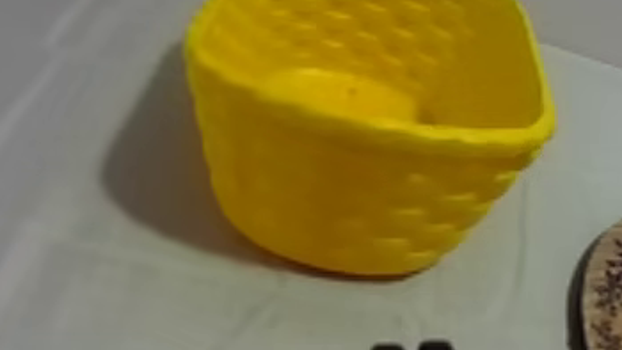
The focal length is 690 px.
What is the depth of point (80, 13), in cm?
51.0
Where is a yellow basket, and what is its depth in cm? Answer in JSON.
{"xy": [386, 160], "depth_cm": 31.4}
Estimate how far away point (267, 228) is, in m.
0.36
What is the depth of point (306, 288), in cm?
37.5
